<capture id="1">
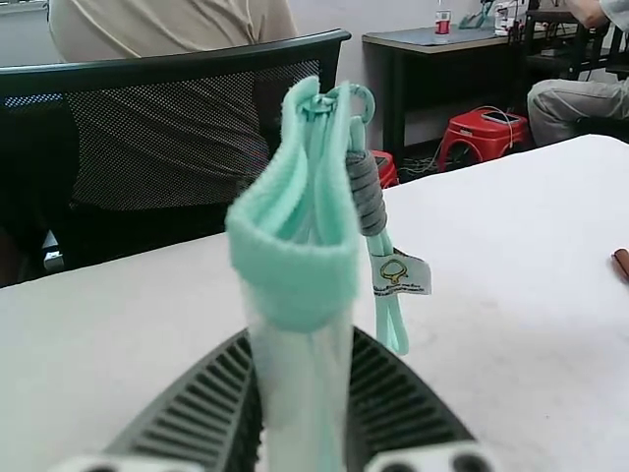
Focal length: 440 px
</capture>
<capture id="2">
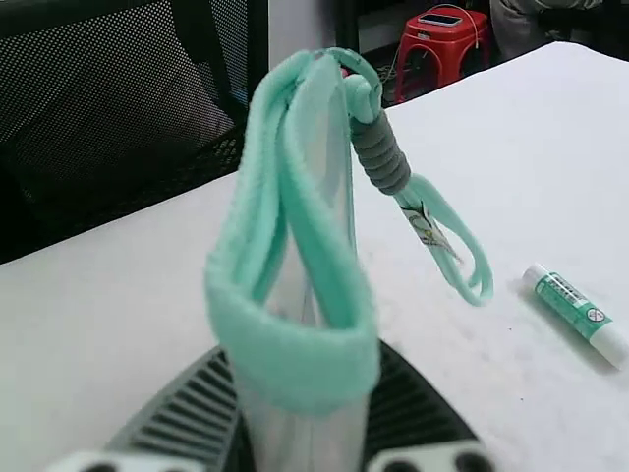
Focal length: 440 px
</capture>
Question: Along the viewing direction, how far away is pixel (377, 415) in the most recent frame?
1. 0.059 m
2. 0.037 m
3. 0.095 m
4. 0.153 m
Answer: 3

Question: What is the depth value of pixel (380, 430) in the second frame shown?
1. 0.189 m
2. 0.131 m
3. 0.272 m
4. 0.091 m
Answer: 4

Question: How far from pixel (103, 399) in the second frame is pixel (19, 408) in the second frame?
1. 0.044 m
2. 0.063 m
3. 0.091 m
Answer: 2

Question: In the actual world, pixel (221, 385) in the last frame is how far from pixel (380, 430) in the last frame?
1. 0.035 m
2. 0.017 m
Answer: 1

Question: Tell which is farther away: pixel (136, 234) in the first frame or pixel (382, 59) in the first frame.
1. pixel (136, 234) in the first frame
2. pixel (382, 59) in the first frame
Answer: 2

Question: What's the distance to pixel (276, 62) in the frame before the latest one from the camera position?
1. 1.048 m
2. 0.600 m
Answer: 2

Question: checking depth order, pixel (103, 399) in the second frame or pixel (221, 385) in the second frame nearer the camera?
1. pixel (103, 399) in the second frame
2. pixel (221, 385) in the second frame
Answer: 2

